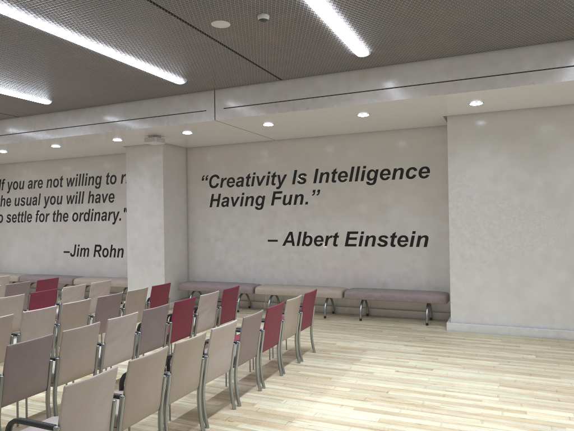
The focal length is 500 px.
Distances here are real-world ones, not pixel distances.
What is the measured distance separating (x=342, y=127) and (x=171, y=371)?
6077 mm

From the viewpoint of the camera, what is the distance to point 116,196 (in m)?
12.1

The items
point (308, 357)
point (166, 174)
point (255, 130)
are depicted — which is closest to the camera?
point (308, 357)

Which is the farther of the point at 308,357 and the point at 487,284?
the point at 487,284

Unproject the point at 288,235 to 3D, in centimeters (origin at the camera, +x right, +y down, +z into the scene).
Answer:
(4, 40, 1023)

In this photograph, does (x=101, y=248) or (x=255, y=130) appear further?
(x=101, y=248)

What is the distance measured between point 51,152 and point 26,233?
299 cm

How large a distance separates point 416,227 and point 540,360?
3.36m

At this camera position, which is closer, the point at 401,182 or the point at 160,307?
the point at 160,307

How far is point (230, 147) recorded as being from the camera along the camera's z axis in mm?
10784

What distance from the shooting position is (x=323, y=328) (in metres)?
8.47

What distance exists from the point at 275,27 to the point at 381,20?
1162 mm

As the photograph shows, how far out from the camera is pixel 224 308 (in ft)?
23.2

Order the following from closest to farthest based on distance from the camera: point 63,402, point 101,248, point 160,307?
point 63,402
point 160,307
point 101,248

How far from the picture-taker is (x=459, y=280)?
807 cm

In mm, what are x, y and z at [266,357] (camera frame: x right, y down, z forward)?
(-277, 1910, 6729)

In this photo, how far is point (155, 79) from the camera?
24.7ft

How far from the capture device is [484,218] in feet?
26.0

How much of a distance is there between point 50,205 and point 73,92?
5780mm

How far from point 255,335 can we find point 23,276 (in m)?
9.74

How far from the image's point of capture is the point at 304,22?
5410 mm

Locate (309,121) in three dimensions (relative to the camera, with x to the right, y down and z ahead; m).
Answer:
(0.38, -1.59, 8.38)

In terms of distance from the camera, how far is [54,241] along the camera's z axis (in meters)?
12.9
